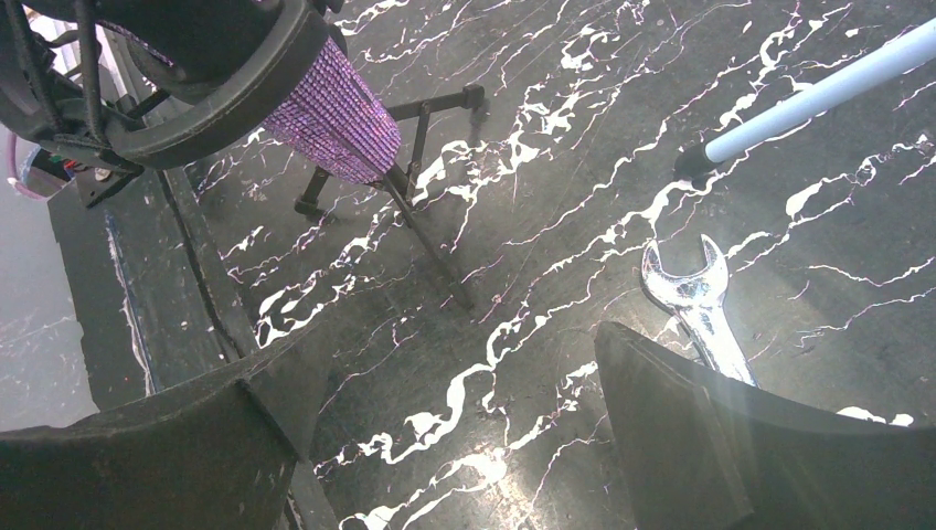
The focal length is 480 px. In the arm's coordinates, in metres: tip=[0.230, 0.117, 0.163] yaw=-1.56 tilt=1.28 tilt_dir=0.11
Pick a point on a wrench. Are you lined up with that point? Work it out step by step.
Wrench: pixel (690, 294)
Going straight down, the gripper lands at: (536, 395)
Error right in the image ≈ 0.093 m
Error up in the image ≈ 0.051 m
Image right, in the arm's axes = (cos(yaw), sin(yaw)) = (cos(-1.56), sin(-1.56)) = (0.011, -1.000)
Image up, in the arm's axes = (-sin(yaw), cos(yaw)) = (1.000, 0.011)
Move = error right * image right + error up * image up = 0.093 * (0.011, -1.000) + 0.051 * (1.000, 0.011) = (0.052, -0.092) m
Goal = tip + move = (0.230, 0.117) + (0.052, -0.092) = (0.282, 0.025) m
Length of the move = sqrt(0.052^2 + (-0.092)^2) = 0.106 m
Lined up (within 0.02 m)? 0.106 >= 0.02, so no
